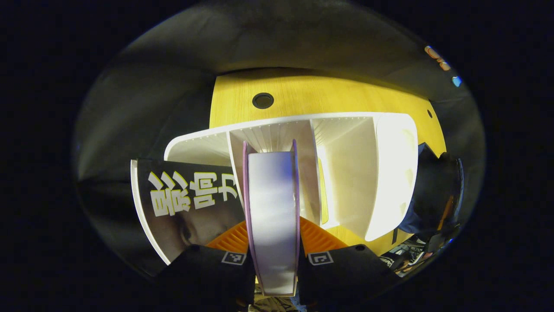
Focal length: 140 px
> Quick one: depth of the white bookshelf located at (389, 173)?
~14.4cm
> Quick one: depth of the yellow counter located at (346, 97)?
~34.0cm
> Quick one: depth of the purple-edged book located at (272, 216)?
~9.4cm
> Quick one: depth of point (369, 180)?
~16.3cm
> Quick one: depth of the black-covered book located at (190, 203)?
~11.2cm
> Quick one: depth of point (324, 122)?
~14.1cm
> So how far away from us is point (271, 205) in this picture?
~9.6cm
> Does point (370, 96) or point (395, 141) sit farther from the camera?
Point (370, 96)
